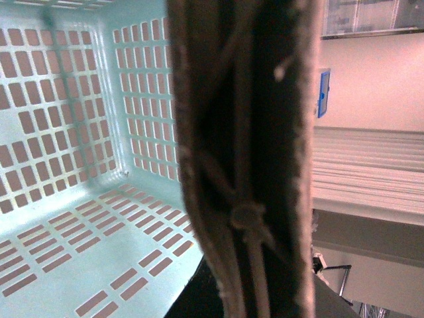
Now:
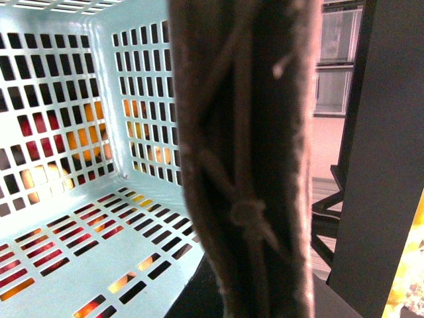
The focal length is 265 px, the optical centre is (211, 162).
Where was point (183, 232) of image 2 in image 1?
[184, 229]
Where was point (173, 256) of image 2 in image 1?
[174, 252]
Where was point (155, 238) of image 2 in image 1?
[156, 235]
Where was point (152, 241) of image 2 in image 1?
[154, 238]
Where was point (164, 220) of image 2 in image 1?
[165, 217]
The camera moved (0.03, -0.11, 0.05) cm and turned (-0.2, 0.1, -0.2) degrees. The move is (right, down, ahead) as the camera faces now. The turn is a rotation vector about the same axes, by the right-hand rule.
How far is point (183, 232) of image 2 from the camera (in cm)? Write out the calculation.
Match in image 1: (184, 229)
Lens distortion: small
Without the rotation = (184, 229) rotated by (0.2, -0.1, 0.2) degrees = (183, 228)
Shift in y = 228 - 232 = -4 px, too small to triangulate
Depth ~ 28.6 cm
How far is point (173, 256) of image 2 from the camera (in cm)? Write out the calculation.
Match in image 1: (174, 252)
Lens distortion: small
Without the rotation = (174, 252) rotated by (0.2, -0.1, 0.2) degrees = (173, 251)
Shift in y = 251 - 256 = -5 px, too small to triangulate
Depth ~ 25.2 cm
